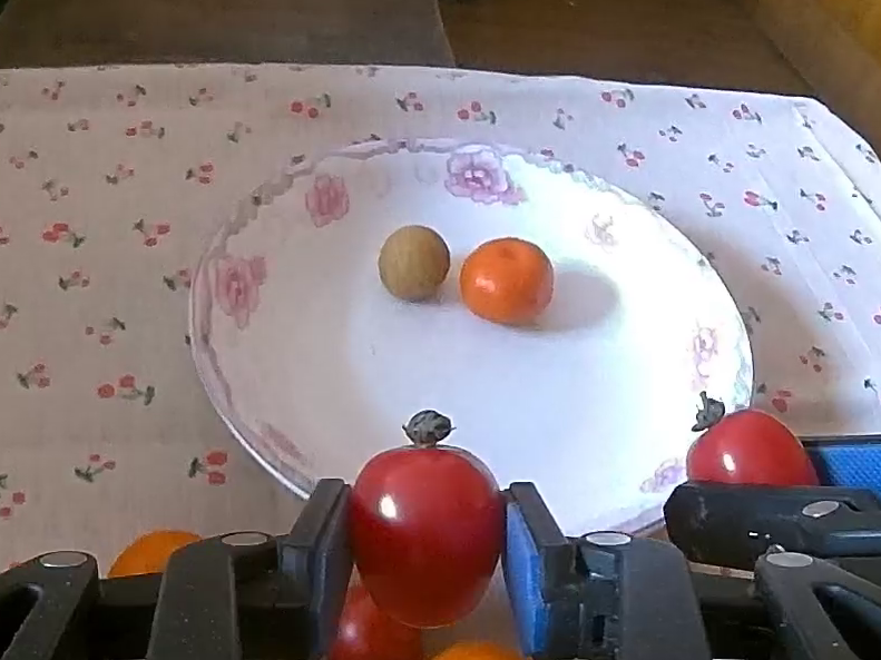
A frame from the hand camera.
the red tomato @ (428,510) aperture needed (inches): 1
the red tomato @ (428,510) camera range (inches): 5
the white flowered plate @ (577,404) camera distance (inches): 11
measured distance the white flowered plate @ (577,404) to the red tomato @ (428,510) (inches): 6
